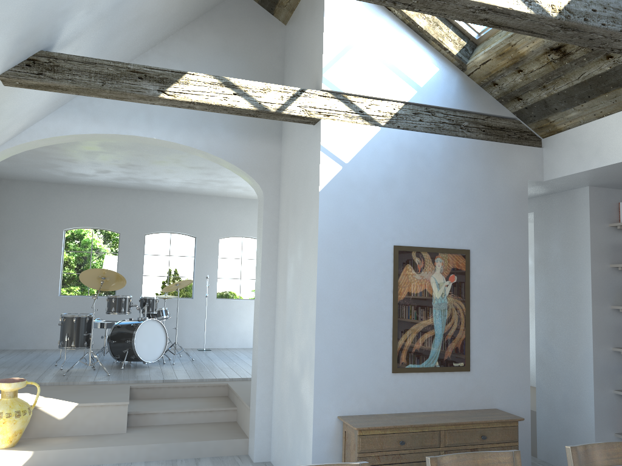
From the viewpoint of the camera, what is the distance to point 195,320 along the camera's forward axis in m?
10.2

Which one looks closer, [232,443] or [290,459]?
[290,459]

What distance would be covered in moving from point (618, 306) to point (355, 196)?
281 centimetres

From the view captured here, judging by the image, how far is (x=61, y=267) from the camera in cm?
959

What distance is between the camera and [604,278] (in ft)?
17.0

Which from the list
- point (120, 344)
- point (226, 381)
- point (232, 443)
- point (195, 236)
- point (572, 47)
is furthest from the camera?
point (195, 236)

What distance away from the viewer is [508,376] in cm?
474

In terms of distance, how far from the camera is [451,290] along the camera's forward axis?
15.2ft

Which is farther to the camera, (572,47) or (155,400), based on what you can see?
(155,400)

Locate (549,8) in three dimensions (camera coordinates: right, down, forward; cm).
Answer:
(120, -113, 271)

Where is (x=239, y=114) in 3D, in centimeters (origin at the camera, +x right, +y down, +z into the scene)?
(-58, -96, 437)

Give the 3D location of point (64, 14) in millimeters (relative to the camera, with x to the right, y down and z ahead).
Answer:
(-1652, -1465, 3613)

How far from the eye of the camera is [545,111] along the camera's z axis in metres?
4.75

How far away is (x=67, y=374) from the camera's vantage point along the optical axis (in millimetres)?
6964

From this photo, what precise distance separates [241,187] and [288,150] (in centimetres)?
437

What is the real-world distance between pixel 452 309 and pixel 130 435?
3468 mm

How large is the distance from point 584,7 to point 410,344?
276cm

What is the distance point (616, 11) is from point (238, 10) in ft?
12.5

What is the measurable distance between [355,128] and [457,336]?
1.98 metres

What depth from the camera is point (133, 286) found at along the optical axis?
391 inches

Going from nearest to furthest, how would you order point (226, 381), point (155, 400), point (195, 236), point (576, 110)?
1. point (576, 110)
2. point (155, 400)
3. point (226, 381)
4. point (195, 236)

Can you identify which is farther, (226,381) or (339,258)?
(226,381)

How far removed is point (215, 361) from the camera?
8.52 metres
